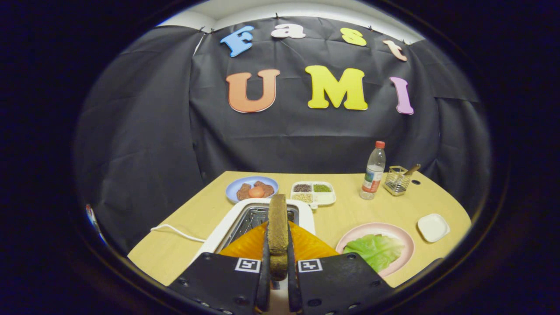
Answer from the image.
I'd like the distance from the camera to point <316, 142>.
about 75.9 centimeters
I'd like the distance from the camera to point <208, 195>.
about 50.2 centimeters
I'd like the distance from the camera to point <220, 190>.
about 54.5 centimeters
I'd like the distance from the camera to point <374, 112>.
about 67.3 centimeters
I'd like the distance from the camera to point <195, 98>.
about 63.4 centimeters
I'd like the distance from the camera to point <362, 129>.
about 71.4 centimeters
